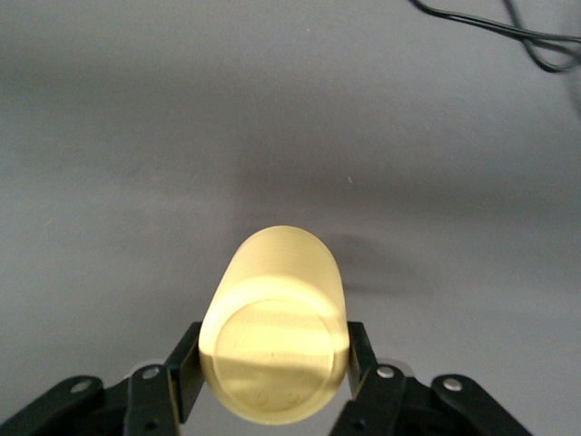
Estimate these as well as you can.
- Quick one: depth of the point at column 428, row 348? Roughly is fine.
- Around 28 cm.
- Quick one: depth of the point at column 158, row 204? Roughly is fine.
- Around 28 cm.
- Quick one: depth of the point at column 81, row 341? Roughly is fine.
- Around 29 cm.
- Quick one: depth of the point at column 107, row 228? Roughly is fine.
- Around 28 cm.
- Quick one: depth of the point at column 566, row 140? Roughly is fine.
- Around 26 cm.
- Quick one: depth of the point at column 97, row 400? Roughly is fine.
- Around 11 cm.
